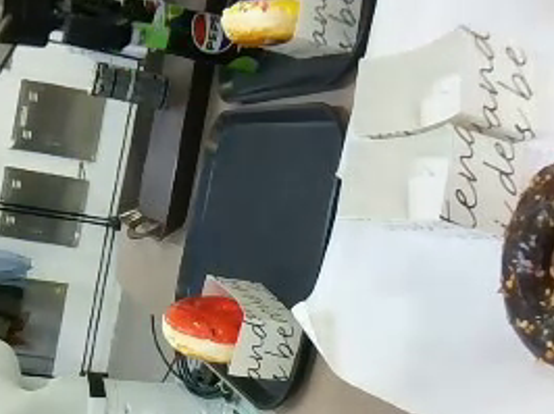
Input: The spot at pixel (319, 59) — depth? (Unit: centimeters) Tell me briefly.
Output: 67.2 cm from the camera.
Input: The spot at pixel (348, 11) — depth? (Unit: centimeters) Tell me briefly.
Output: 60.1 cm from the camera.
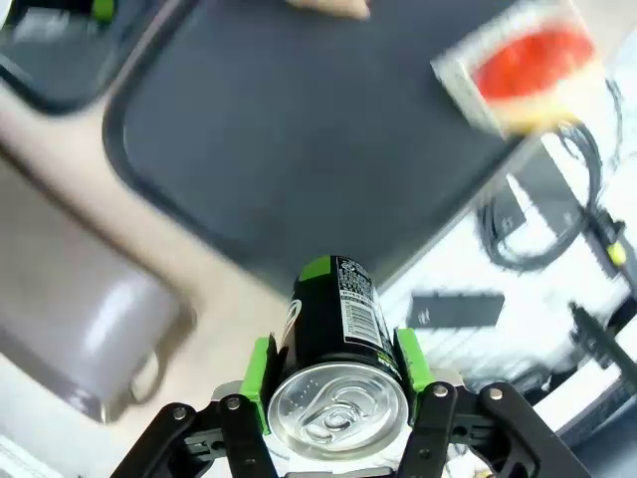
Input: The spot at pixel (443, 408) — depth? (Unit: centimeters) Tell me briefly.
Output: 9.1 cm from the camera.
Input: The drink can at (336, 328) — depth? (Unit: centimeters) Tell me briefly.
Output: 13.0 cm from the camera.
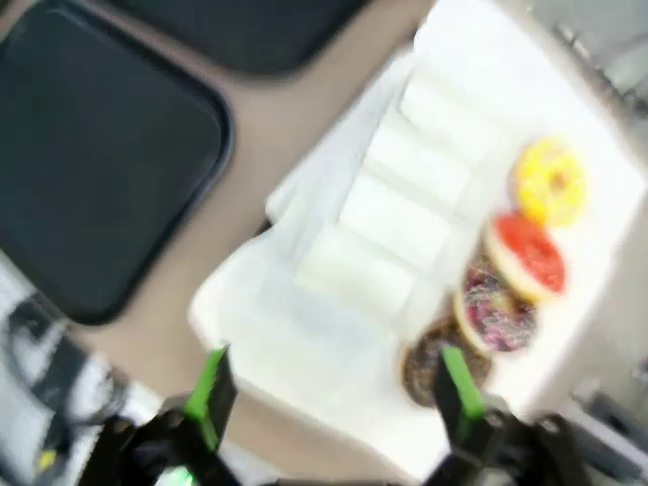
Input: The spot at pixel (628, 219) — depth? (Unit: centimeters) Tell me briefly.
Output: 34.2 cm from the camera.
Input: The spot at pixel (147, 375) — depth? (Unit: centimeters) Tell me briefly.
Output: 31.7 cm from the camera.
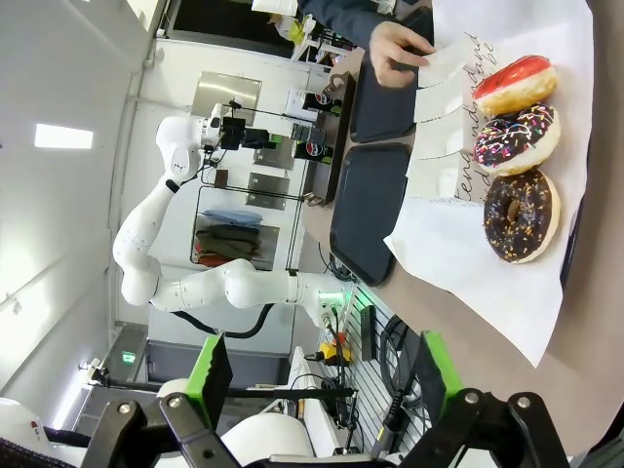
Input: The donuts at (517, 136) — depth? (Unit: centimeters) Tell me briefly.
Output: 26.0 cm from the camera.
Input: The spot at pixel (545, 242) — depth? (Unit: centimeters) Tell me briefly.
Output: 25.4 cm from the camera.
